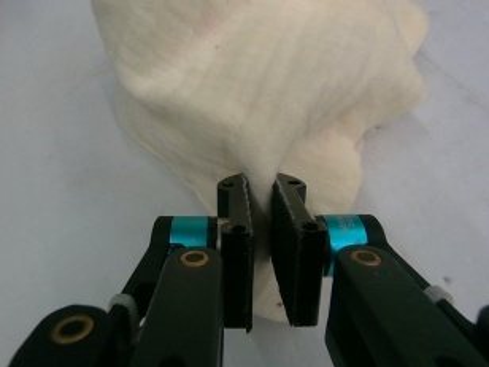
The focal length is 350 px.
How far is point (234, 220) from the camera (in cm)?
7.8
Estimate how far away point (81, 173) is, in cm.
15.4
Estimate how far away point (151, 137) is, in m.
0.151
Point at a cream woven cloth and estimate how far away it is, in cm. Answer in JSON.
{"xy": [261, 81], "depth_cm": 11.0}
